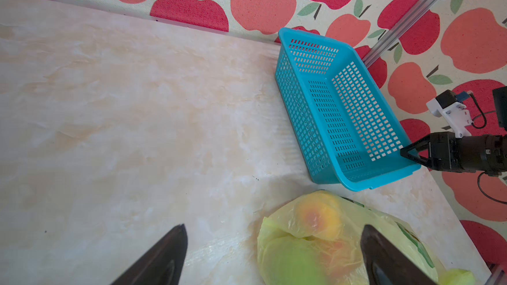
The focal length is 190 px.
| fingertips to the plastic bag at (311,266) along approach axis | 2.8 in. |
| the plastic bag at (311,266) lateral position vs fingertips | 1.7 in to the right. |
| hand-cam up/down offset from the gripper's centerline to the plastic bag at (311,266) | 6.2 in down. |
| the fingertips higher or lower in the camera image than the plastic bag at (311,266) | Higher. |
